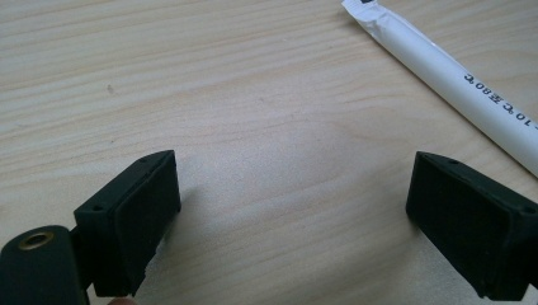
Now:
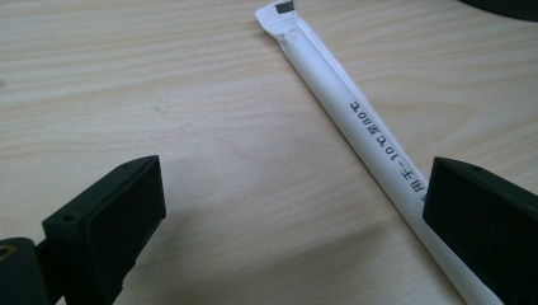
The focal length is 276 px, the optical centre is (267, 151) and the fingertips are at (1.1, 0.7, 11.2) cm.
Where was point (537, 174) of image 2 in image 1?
out of view
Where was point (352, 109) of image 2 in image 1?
[467, 81]
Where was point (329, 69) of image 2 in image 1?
[428, 47]
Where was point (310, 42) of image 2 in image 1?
[403, 24]
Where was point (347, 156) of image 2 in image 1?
[465, 130]
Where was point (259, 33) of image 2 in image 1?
[344, 24]
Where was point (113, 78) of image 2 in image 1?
[213, 74]
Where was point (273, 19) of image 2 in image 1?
[360, 8]
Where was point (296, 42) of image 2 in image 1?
[390, 25]
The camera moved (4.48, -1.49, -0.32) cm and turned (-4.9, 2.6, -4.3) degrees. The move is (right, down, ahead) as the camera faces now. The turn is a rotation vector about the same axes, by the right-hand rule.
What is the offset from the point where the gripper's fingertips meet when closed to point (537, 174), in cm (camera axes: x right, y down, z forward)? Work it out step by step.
Same point in image 1: out of view, so can't triangulate
Estimated depth ≈ 12.7 cm
Right of the camera = (x - centre x) · depth / focal length = (537 - 267) · 12.7 / 276 = 12.4 cm
Down from the camera = (y - centre y) · depth / focal length = (174 - 151) · 12.7 / 276 = 1.1 cm
From the fingertips = (right, down, depth) - fingertips = (12.4, 1.1, 12.7) - (1.1, 0.7, 11.2) = (11.3, 0.4, 1.5) cm
Between the fingers? no
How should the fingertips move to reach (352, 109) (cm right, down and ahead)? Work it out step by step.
Same point in image 1: (467, 81)
Lens distortion: small
With the camera's turn undone = (467, 81) rotated by (4.9, -2.6, 4.3) degrees = (458, 73)
Disparity in x = 458 - 352 = 106 px
Pixels from centre = 458 - 267 = 191 px
Depth = (focal length · move right - pixels from centre · move ahead) / disparity = (276 · 4.48 - 191 · (-0.32)) / 106 = (1236.48 - (-61.12)) / 106 = 1297.6 / 106 = 12.2 cm
Right of the camera = (x - centre x) · depth / focal length = (352 - 267) · 12.2 / 276 = 3.8 cm
Down from the camera = (y - centre y) · depth / focal length = (109 - 151) · 12.2 / 276 = -1.9 cm
From the fingertips = (right, down, depth) - fingertips = (3.8, -1.9, 12.2) - (1.1, 0.7, 11.2) = (2.7, -2.6, 1.0) cm
Between the fingers? no
